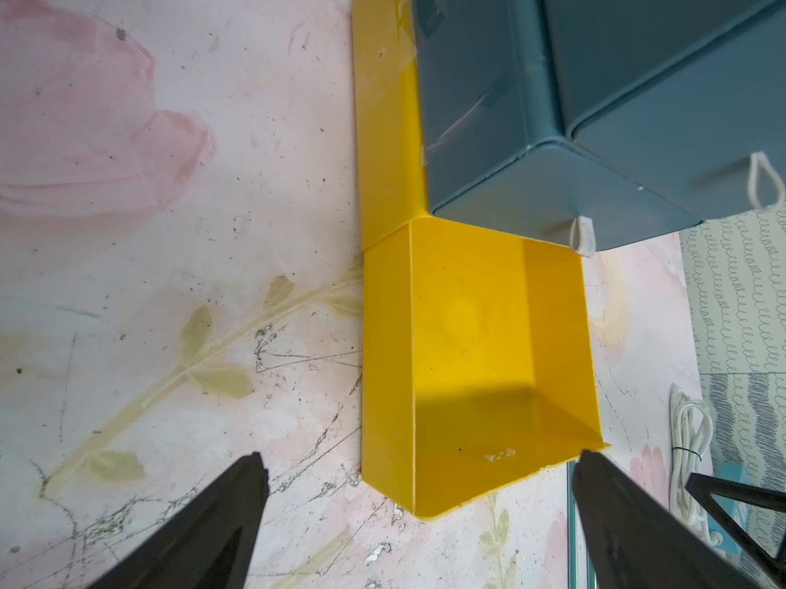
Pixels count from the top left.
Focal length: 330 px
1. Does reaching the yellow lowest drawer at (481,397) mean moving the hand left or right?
right
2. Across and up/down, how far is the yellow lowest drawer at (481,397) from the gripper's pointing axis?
right 2.0 inches, then down 4.4 inches
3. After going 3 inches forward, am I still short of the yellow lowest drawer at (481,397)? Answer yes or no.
yes
